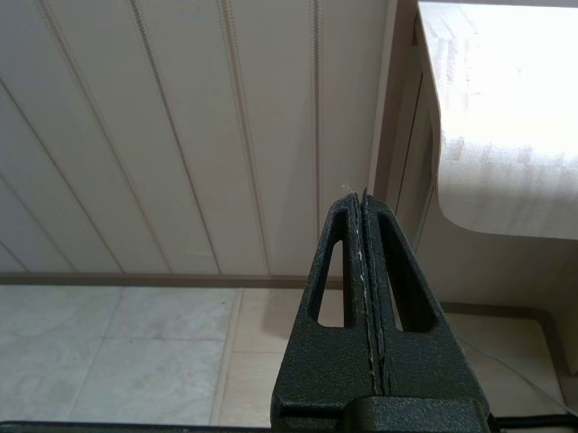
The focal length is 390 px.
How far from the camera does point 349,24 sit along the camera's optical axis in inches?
20.38

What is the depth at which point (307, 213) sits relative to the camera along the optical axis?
2.548ft

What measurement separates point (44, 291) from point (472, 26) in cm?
106.0

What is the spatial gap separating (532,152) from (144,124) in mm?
596

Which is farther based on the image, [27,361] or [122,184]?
[27,361]

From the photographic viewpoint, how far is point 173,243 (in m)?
0.87

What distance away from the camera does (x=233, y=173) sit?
28.43 inches

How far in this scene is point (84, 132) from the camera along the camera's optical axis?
686 mm

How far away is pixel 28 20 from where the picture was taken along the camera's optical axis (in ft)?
1.85

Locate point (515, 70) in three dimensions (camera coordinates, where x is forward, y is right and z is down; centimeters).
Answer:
(25.3, 15.3, -9.9)

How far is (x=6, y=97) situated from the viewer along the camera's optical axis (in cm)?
65.4

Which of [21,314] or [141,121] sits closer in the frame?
[141,121]

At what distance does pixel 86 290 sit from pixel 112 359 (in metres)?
0.21

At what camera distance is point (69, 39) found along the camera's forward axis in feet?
1.89

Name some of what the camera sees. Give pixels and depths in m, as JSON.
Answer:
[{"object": "table", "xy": [540, 151], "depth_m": 0.212}]

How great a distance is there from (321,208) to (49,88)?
18.95 inches

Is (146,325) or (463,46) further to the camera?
(146,325)

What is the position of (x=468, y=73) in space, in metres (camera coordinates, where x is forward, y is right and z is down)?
(0.252, 0.120, -0.096)
